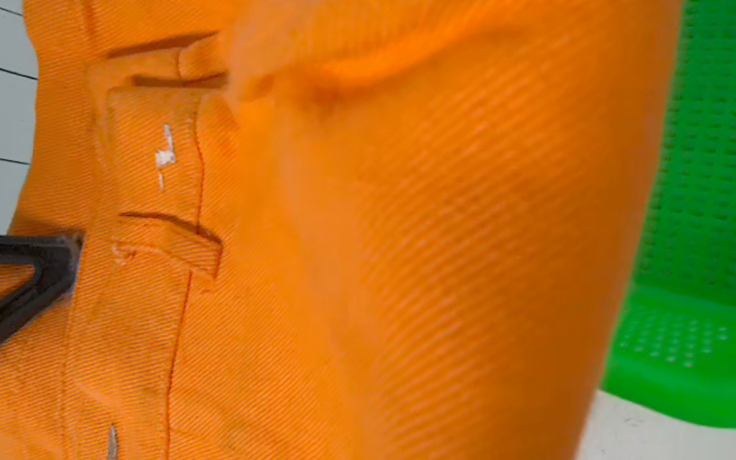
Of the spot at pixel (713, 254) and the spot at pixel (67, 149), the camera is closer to the spot at pixel (67, 149).
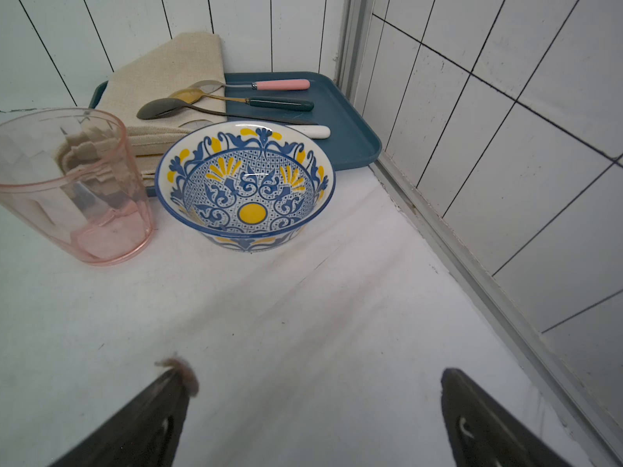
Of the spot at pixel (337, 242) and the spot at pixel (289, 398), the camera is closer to the spot at pixel (289, 398).
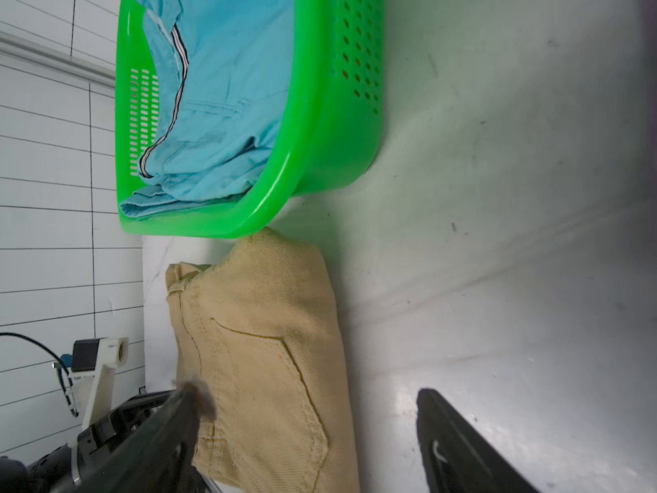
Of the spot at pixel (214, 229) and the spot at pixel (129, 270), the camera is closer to the spot at pixel (214, 229).
